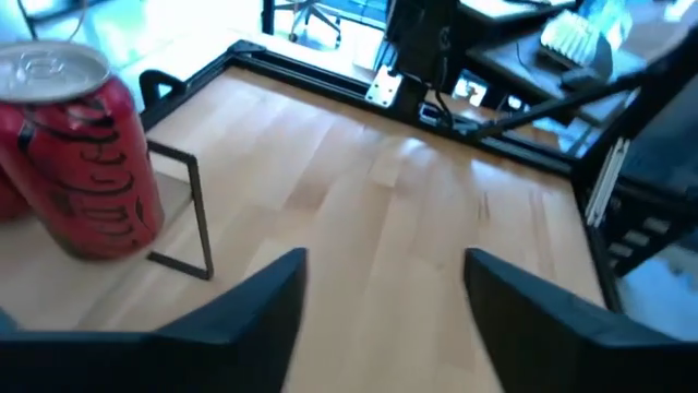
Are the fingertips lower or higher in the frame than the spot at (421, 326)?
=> In the frame, the fingertips appear higher than the spot at (421, 326).
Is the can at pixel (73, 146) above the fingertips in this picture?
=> Yes.
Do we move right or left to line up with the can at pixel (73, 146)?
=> Left, no doubt.
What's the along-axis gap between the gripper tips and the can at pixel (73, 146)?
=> 6.5 cm or so.
